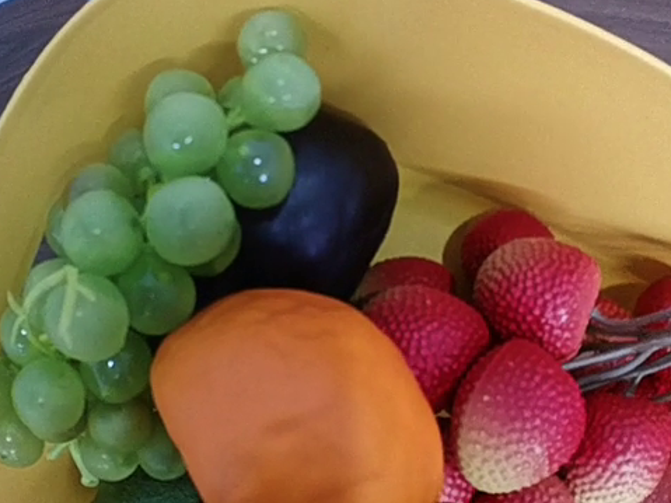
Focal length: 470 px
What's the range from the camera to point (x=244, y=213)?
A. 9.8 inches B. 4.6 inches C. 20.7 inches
B
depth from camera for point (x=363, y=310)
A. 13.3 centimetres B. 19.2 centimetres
A
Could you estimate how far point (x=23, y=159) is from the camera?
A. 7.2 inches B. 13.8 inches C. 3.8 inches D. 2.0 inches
C
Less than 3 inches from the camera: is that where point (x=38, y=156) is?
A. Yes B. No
B
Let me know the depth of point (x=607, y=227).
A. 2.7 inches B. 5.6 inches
B
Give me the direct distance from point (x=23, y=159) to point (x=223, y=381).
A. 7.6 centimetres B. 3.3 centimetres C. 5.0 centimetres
A
